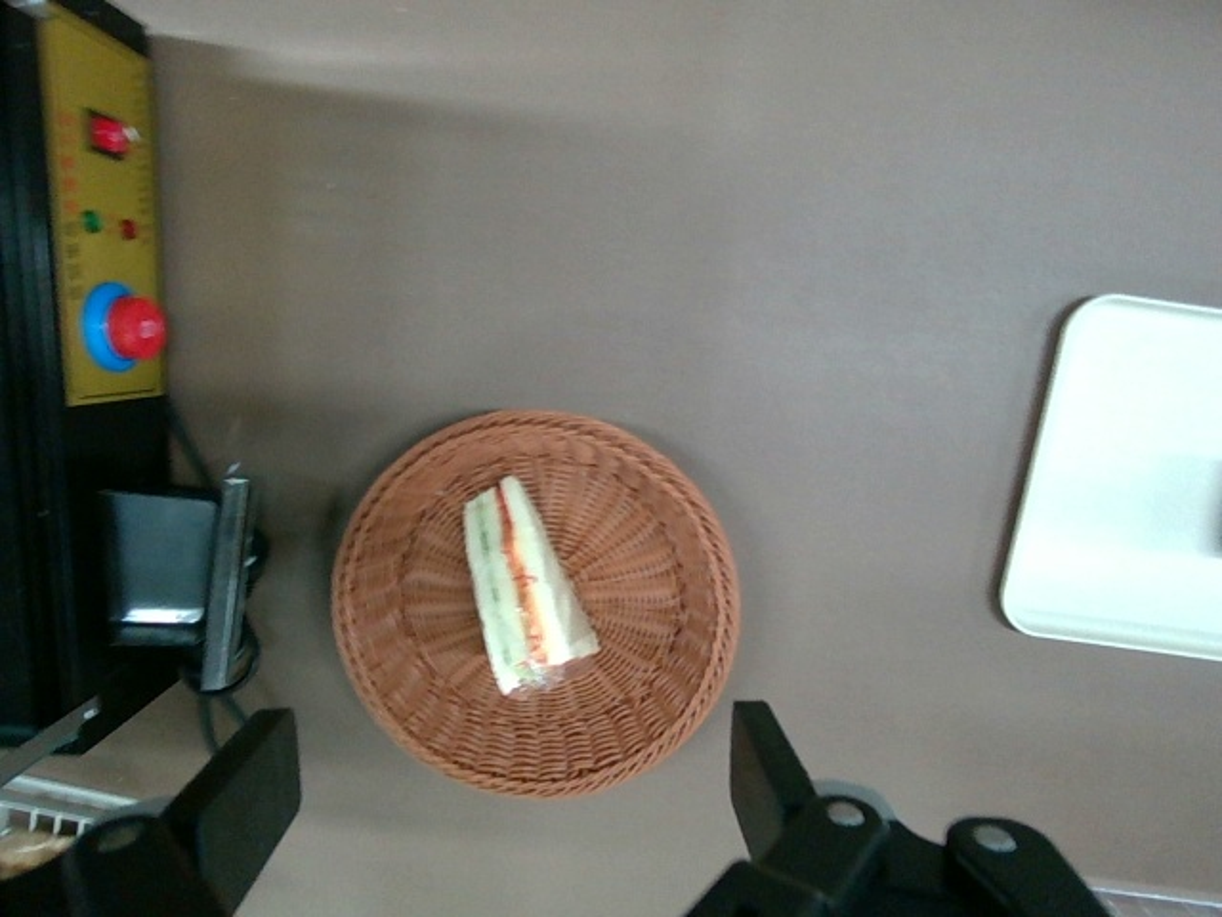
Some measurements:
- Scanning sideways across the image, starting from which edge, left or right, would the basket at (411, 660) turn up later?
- right
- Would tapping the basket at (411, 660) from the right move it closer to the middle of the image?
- no
